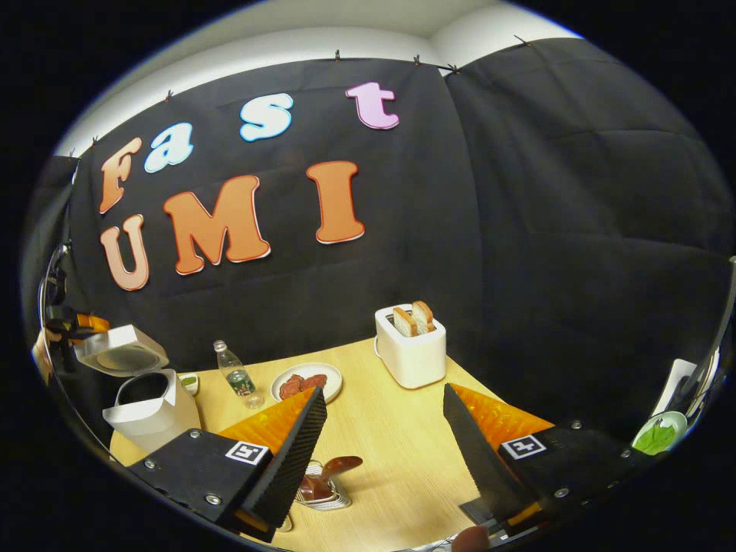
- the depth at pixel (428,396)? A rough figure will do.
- Estimated at 49cm.
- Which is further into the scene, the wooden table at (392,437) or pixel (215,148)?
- Pixel (215,148) is farther.
